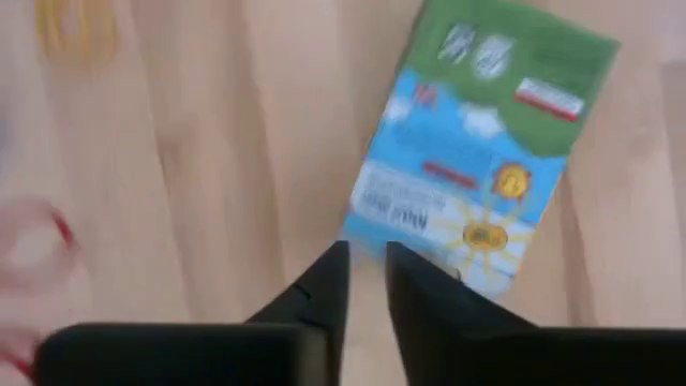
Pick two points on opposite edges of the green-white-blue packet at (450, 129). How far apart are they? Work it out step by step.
True size ≈ 7.1 cm
Opposite edges: (385, 105), (562, 172)
Size in pixels = √((562 - 385)² + (172 - 105)²) = 189 px
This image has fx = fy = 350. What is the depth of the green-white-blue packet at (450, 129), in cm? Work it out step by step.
Depth = focal length × true size / size in pixels = 350 × 7.1 / 189 = 13.1 cm
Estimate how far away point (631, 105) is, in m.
0.155
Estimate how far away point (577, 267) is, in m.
0.159
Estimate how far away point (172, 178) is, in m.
0.158
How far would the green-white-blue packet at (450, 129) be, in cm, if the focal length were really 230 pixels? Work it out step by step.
Depth = focal length × true size / size in pixels = 230 × 7.1 / 189 = 8.6 cm
